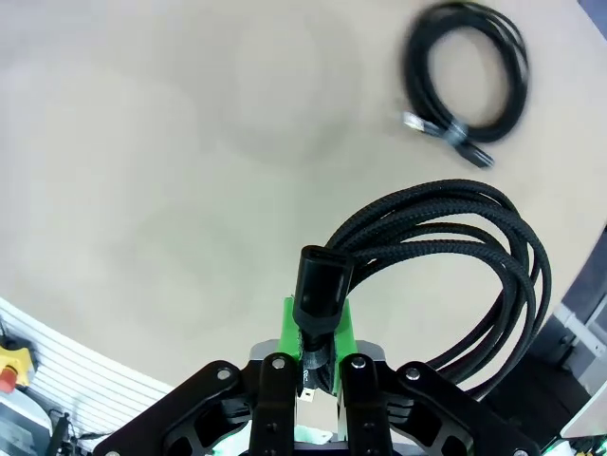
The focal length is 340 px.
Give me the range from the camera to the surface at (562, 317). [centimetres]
In this image, the depth of the surface at (562, 317) is roughly 106.7 centimetres.
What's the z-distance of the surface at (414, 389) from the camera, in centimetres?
The estimated depth of the surface at (414, 389) from the camera is 9.1 centimetres.
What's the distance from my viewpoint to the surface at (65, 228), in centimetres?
Measured from the camera, the surface at (65, 228) is 26.3 centimetres away.
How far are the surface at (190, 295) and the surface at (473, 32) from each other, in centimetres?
The distance of the surface at (190, 295) from the surface at (473, 32) is about 34.7 centimetres.
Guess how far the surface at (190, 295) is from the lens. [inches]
The camera sees the surface at (190, 295) at a depth of 11.9 inches.
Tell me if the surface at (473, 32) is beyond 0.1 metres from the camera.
Yes.
